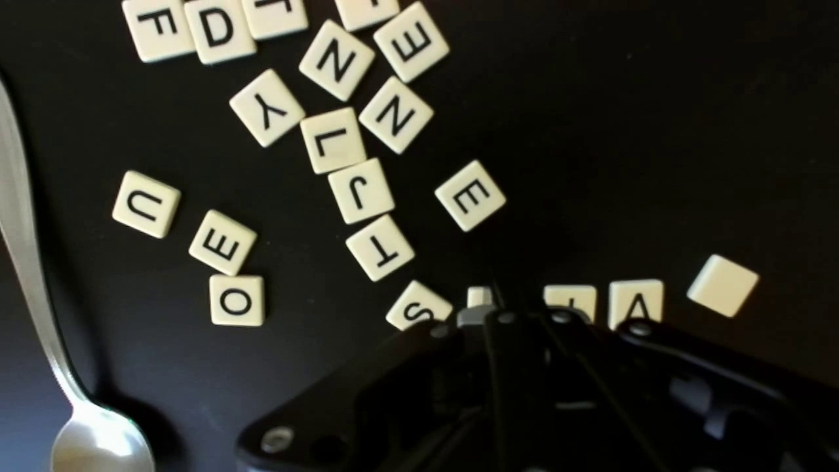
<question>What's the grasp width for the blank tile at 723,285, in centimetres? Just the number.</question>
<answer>2.1</answer>
